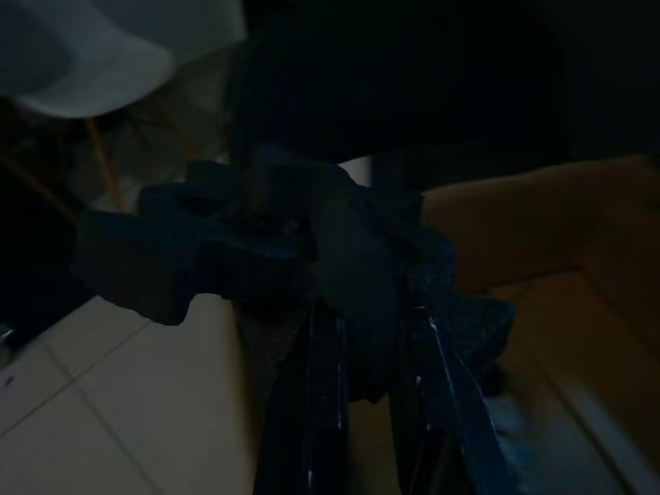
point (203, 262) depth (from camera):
108 mm
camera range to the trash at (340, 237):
98 mm
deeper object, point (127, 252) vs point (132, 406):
Point (132, 406)
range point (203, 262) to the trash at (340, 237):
37 mm
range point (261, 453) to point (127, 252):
57 mm
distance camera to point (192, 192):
125 mm
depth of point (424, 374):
73 mm
